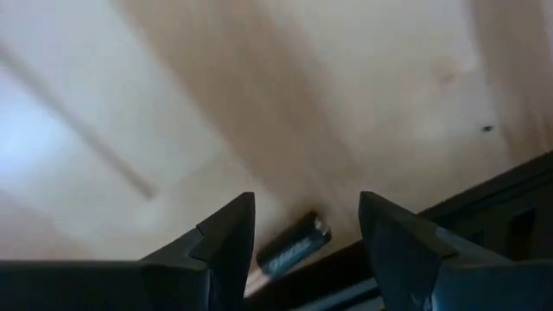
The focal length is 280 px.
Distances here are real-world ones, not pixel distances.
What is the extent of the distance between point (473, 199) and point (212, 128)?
0.110 meters

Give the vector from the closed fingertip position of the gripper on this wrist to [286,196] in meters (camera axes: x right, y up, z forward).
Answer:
(-0.008, 0.001, 0.012)

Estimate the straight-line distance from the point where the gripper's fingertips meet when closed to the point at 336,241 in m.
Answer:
0.039

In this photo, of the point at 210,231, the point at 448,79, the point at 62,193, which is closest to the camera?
the point at 210,231

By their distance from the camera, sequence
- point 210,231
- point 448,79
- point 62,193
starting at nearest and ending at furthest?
point 210,231 < point 448,79 < point 62,193

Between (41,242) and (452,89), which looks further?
(41,242)

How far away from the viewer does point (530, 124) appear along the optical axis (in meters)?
0.103

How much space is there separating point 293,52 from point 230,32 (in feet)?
0.067

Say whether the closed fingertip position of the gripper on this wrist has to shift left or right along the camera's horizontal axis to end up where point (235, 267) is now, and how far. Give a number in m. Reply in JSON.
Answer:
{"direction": "left", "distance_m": 0.024}

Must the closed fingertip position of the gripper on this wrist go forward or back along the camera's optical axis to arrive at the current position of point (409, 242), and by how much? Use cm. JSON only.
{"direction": "back", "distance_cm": 3.9}

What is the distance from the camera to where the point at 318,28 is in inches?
3.38

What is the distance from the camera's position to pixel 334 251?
0.454 ft

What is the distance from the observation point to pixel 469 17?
0.276 ft

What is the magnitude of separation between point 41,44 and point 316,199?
112 millimetres

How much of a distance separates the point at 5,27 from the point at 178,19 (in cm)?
5.3

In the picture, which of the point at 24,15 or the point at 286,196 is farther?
the point at 286,196

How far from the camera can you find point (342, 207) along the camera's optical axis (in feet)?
0.410

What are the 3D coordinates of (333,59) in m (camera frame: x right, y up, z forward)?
(0.017, 0.032, 0.091)

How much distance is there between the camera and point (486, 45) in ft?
0.290

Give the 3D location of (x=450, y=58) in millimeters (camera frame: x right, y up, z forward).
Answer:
(55, 32, 91)

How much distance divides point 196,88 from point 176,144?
25mm

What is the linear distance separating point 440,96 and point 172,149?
10.0 centimetres

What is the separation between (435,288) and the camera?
6.1 centimetres

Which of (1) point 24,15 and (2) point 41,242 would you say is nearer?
(1) point 24,15

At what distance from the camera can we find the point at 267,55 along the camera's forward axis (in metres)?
0.090

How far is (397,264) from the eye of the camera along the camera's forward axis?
77 mm

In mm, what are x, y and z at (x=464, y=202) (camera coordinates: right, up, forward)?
(77, -19, 117)
